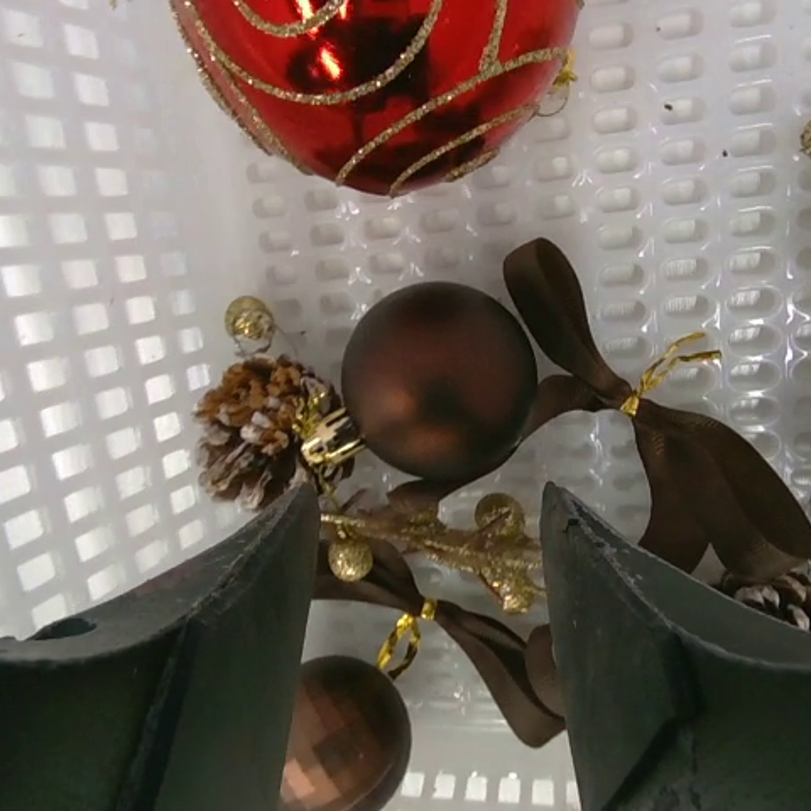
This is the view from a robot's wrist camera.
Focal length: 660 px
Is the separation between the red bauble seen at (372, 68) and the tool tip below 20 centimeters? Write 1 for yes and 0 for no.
1
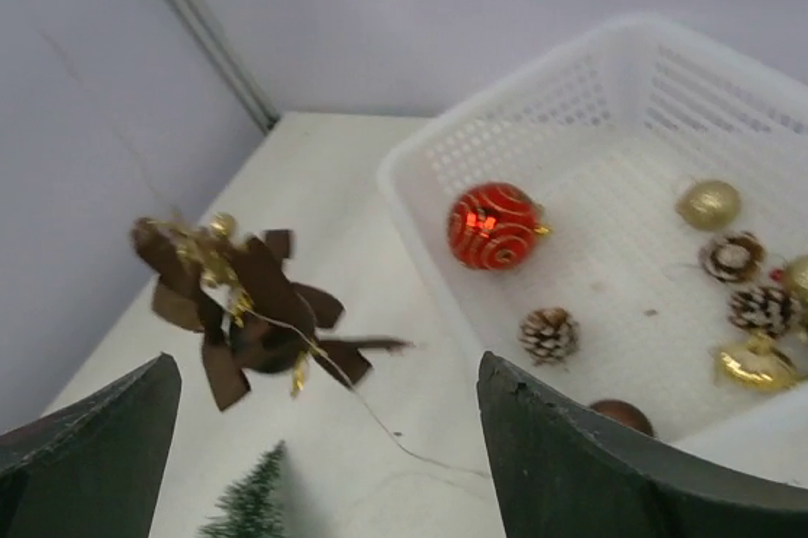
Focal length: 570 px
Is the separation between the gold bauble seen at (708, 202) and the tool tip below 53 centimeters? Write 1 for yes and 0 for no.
1
